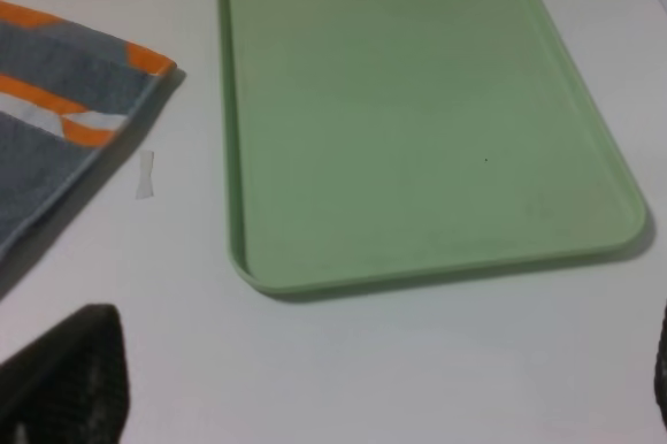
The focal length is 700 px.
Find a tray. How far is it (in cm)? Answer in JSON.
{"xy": [415, 130], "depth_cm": 47.9}
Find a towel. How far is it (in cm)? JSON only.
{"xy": [75, 82], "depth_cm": 48.2}
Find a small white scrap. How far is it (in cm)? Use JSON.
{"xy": [144, 191], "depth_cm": 44.7}
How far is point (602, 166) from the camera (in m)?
0.46
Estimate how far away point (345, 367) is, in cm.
37.9
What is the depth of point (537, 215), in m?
0.44
